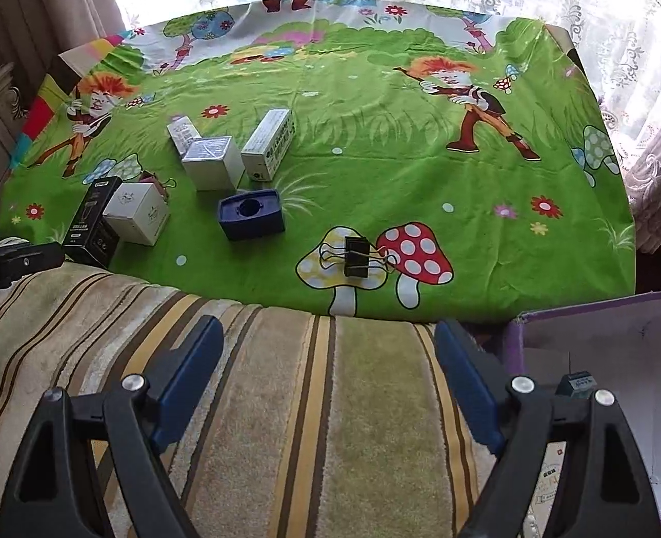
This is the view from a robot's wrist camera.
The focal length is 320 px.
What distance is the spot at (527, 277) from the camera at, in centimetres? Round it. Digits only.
21
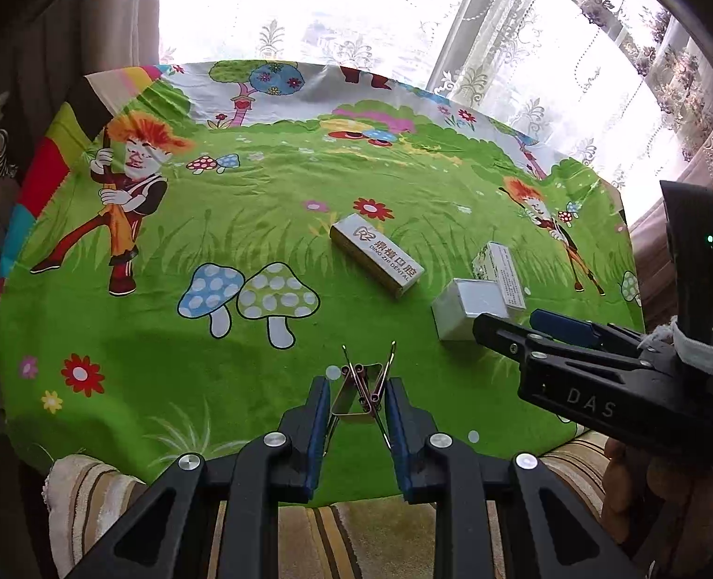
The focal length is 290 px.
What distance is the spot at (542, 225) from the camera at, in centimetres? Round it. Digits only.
38
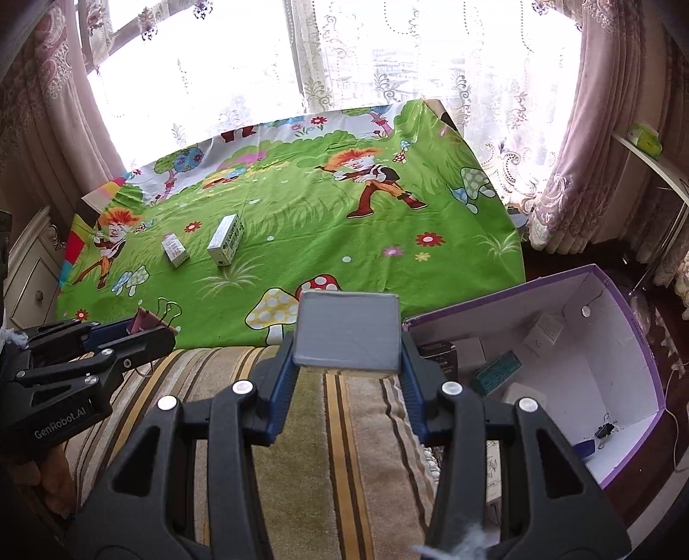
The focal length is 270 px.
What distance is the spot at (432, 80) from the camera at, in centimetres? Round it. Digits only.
60
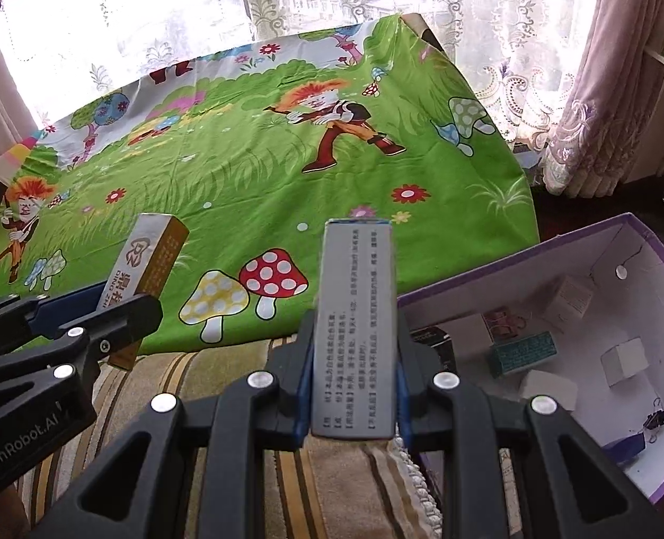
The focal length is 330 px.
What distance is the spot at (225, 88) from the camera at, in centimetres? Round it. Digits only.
53
